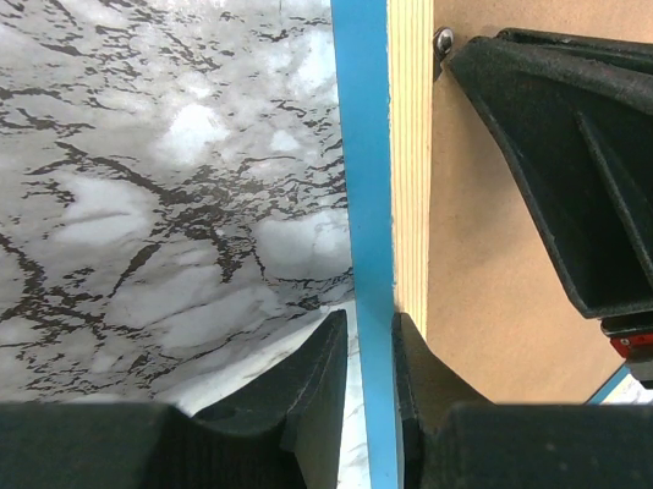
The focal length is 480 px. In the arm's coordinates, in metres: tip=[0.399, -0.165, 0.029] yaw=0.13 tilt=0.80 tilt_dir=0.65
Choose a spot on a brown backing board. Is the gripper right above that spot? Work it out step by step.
Brown backing board: at (504, 324)
Where the gripper would land: (340, 303)
Error right in the picture: about 0.086 m
Error up in the picture: about -0.046 m
Picture right, in the arm's axes = (cos(yaw), sin(yaw)) = (cos(0.13), sin(0.13)) = (0.992, 0.130)
Picture up, in the arm's axes = (-sin(yaw), cos(yaw)) = (-0.130, 0.992)
Move = error right * picture right + error up * picture up = 0.086 * (0.992, 0.130) + (-0.046) * (-0.130, 0.992) = (0.091, -0.034) m
Target = tip + move = (0.399, -0.165) + (0.091, -0.034) = (0.490, -0.199) m
Distance to move = sqrt(0.091^2 + (-0.034)^2) = 0.097 m
Lined up (within 0.02 m)? 0.097 >= 0.02, so no
